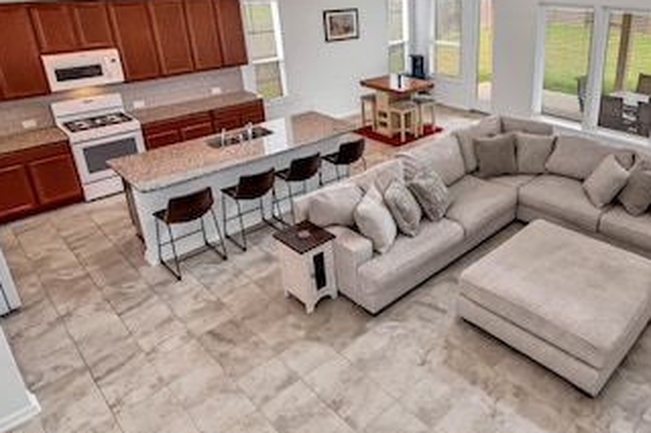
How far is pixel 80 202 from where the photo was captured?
266 inches

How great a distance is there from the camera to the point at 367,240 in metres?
4.08

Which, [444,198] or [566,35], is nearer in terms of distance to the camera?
[444,198]

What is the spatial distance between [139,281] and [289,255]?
1.63 meters

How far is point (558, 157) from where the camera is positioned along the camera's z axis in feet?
16.1

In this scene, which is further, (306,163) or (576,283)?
(306,163)

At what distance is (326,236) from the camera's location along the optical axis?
414cm

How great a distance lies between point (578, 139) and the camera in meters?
4.81

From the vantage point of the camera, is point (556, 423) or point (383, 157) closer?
point (556, 423)

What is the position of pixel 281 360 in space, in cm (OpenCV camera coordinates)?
(-24, 101, 389)

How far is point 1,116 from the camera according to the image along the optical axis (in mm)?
6415

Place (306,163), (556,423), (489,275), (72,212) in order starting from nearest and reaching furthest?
(556,423) → (489,275) → (306,163) → (72,212)

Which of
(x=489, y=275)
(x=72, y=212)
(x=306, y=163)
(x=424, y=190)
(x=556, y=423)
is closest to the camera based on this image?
(x=556, y=423)

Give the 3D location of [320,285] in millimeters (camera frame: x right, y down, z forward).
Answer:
(20, 548, 4299)

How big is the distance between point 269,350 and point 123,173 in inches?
88.9

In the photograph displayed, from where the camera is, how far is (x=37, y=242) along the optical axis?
5992mm

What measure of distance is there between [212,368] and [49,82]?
13.5 ft

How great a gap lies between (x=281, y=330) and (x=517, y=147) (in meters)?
3.12

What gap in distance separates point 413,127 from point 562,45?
2.71m

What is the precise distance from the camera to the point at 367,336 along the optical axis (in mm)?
3944

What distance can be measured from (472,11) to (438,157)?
4.53 m

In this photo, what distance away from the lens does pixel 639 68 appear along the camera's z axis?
518cm

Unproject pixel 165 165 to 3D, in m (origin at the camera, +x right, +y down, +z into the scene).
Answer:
(-1.41, -0.53, 5.07)
